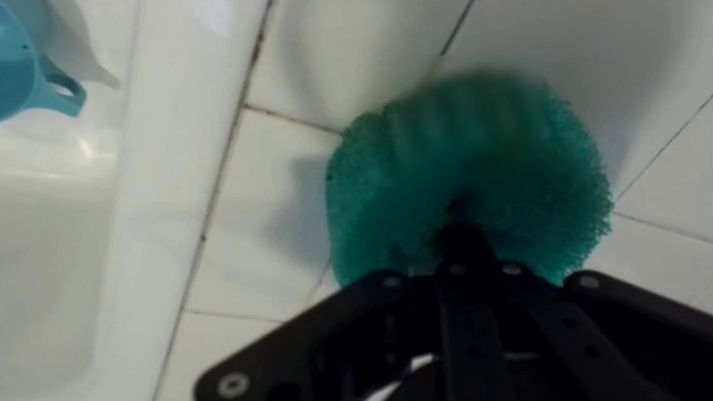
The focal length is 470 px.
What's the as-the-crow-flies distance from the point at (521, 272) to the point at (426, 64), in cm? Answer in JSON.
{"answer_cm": 7.4}
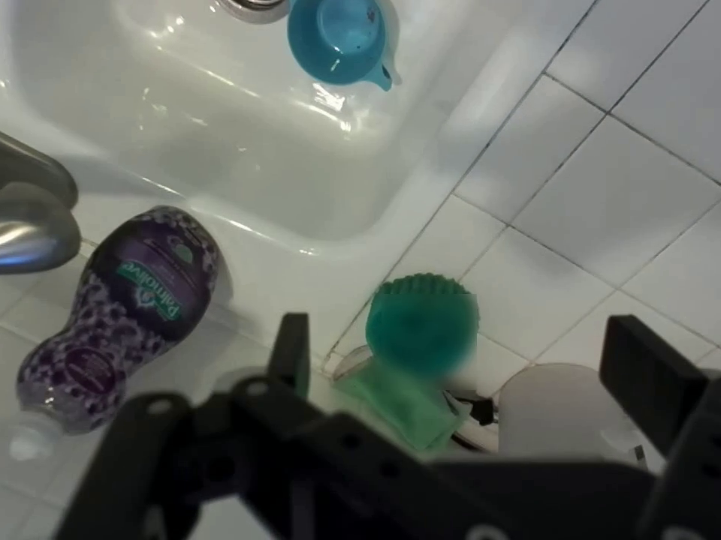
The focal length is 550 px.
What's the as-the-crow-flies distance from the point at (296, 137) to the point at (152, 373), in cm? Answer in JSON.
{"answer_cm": 29.6}
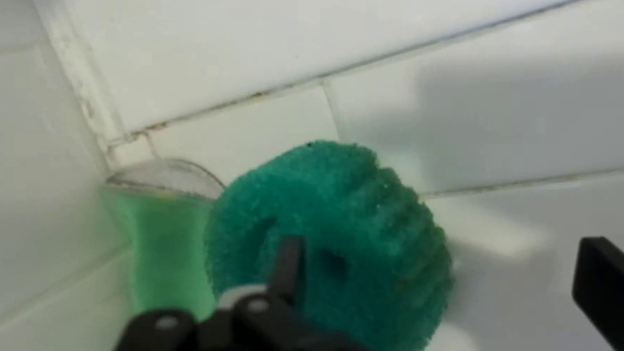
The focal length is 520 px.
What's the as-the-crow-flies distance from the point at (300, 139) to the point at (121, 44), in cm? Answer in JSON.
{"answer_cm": 10.4}
